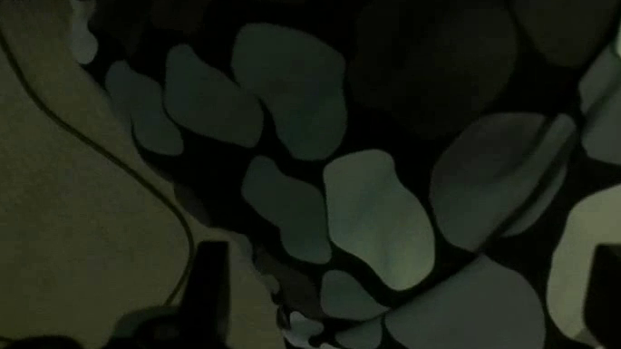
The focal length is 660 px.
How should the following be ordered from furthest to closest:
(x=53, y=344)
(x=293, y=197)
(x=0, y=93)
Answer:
1. (x=0, y=93)
2. (x=293, y=197)
3. (x=53, y=344)

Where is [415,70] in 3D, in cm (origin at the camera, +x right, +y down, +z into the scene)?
(4.7, -4.6, 30.1)

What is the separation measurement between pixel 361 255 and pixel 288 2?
0.478 feet

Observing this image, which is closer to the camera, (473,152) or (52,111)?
(473,152)

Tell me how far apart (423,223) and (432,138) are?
0.049m

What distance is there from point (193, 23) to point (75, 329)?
1.166 m

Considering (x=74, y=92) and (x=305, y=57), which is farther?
(x=74, y=92)

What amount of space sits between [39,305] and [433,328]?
3.788 ft

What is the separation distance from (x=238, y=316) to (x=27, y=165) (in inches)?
20.73

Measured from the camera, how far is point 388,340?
1.297ft

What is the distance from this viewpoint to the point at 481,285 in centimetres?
35.2

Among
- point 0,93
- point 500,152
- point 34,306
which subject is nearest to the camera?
point 500,152

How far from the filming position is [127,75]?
0.450m

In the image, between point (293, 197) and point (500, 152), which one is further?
point (293, 197)

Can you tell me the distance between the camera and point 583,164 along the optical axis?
0.315 metres

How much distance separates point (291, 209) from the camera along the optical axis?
1.307 feet

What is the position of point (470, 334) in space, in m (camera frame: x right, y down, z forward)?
(0.088, 0.088, 0.367)

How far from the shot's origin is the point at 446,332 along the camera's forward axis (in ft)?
1.216

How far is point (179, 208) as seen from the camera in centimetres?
124.8

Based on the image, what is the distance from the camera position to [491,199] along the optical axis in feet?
1.071

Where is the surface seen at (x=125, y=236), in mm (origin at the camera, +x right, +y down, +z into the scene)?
(-359, 120, 1270)

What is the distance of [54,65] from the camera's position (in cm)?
111.1

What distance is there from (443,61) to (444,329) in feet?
0.510
